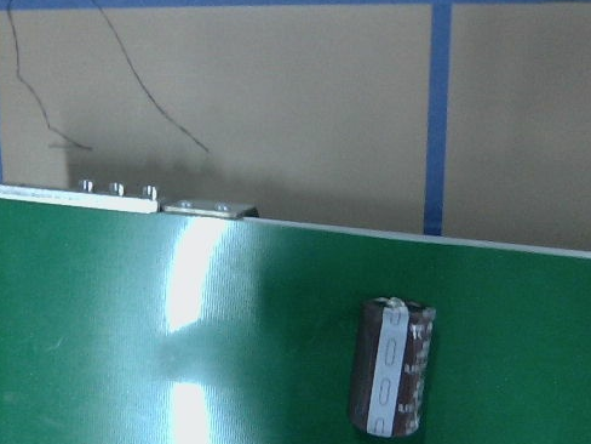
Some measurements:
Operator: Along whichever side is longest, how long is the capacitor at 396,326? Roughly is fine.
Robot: 0.06 m
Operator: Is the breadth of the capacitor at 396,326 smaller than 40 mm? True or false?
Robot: true
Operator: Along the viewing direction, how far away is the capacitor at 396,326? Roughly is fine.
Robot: 0.23 m
